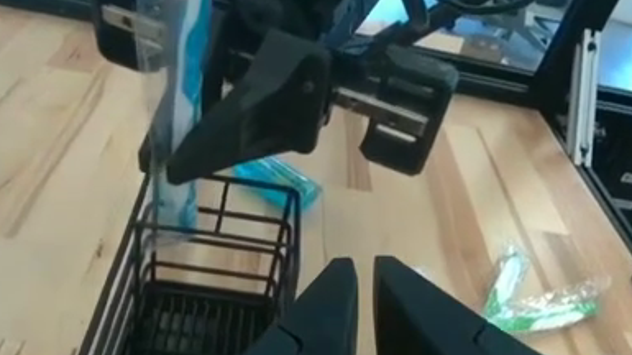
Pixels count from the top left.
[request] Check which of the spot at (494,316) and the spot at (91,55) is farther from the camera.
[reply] the spot at (91,55)
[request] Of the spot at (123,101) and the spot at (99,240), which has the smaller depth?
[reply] the spot at (99,240)
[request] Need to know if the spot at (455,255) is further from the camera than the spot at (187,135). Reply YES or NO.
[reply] YES
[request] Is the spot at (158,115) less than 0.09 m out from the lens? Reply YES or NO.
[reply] NO
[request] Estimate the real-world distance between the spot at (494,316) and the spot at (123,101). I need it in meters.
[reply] 0.351 m
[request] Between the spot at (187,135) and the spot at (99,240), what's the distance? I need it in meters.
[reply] 0.179 m
